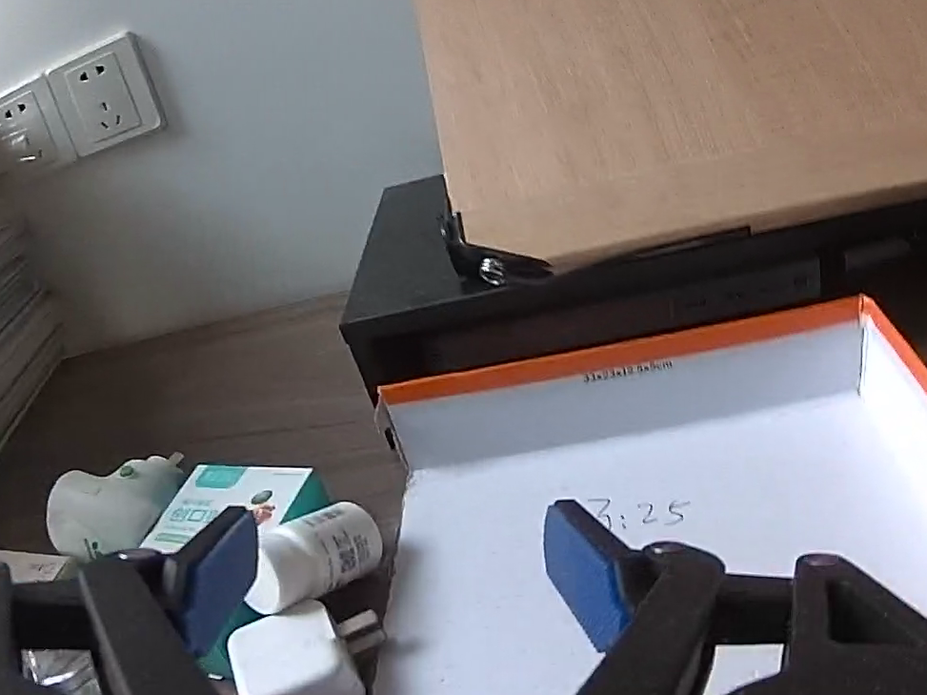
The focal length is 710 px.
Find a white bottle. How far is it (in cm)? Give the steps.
Position in the image: (332, 545)
Endpoints: (294, 519), (322, 594)
Span in the image = sqrt((322 - 294)^2 + (594 - 519)^2) = 80 px
Actual span ≈ 3.1 cm
Depth = focal length * actual span / span in the image = 710 * 3.1 / 80 = 27.5 cm
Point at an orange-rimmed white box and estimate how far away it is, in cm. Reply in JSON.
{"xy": [761, 442], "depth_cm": 28.0}
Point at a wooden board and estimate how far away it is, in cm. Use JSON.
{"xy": [650, 68], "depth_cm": 32.4}
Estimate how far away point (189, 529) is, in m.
0.303
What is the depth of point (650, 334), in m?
0.300
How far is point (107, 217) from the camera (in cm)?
54.7
